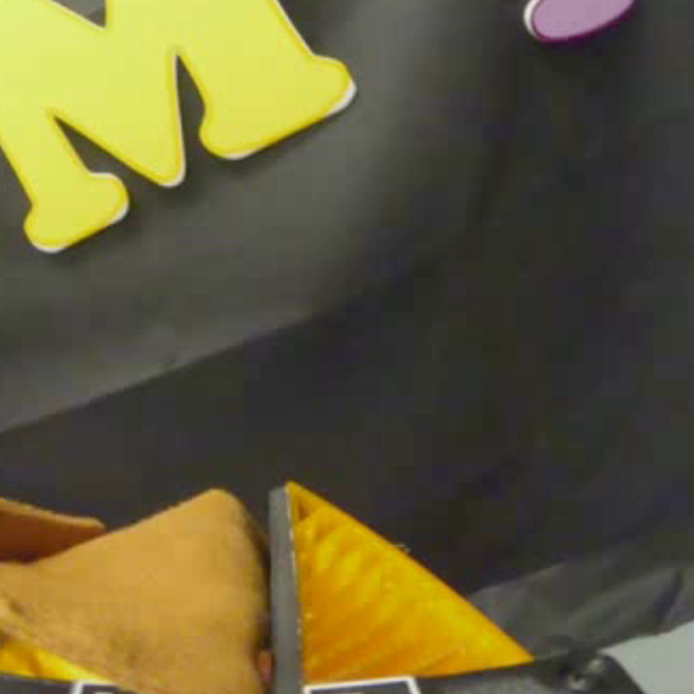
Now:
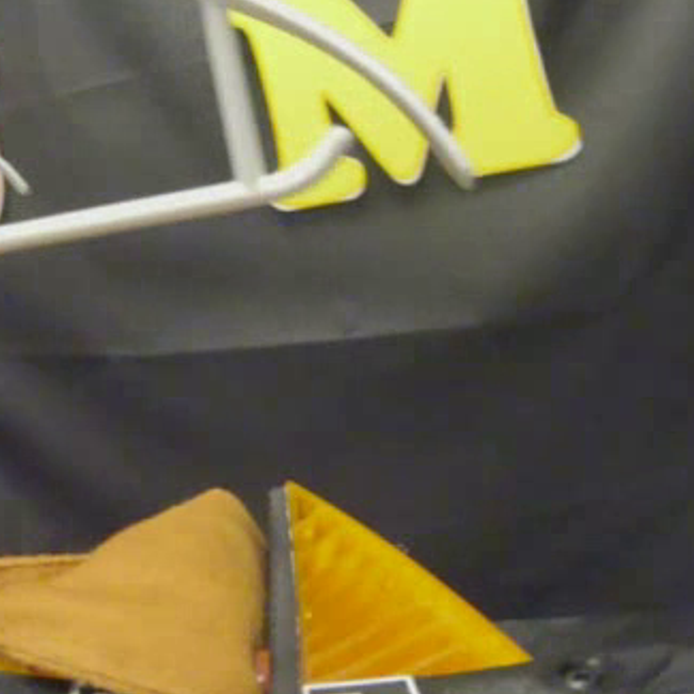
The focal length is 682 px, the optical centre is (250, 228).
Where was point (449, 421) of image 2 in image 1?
[326, 423]
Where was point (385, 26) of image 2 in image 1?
[95, 16]
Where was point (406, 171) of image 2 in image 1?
[169, 171]
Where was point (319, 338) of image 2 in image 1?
[148, 375]
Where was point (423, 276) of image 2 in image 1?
[232, 279]
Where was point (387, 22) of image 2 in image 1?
[96, 11]
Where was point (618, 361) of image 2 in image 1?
[488, 309]
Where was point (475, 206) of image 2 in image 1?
[261, 184]
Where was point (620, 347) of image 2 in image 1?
[484, 292]
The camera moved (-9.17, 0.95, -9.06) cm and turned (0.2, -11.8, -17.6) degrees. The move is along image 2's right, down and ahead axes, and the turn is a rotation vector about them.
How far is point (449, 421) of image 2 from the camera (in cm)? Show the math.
Match in image 1: (326, 423)
Lens distortion: too large to triangulate
Depth ≈ 75.3 cm
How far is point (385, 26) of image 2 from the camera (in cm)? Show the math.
Match in image 1: (95, 16)
Lens distortion: too large to triangulate
Depth ≈ 69.9 cm
